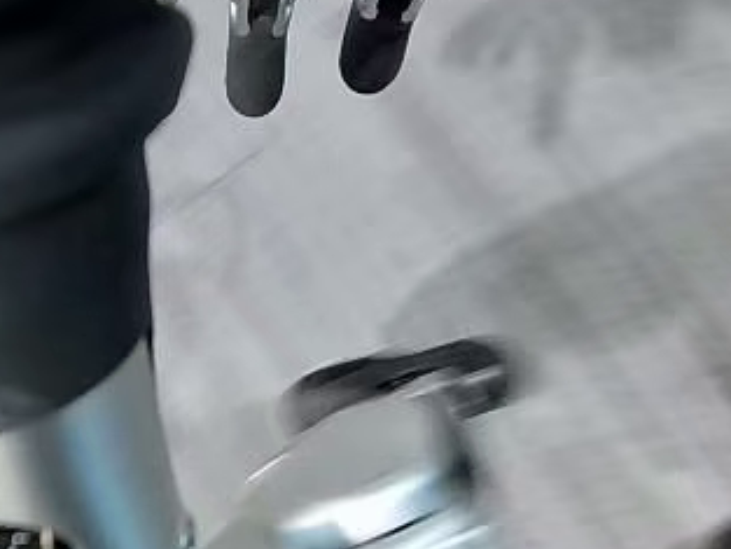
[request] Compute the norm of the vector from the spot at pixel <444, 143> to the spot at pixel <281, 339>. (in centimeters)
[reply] about 21.3cm
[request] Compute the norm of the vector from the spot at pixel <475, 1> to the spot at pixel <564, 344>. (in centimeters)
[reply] about 28.0cm
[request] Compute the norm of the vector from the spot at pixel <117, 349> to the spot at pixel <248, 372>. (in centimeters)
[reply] about 54.3cm
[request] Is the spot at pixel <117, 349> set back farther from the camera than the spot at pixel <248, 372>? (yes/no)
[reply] no
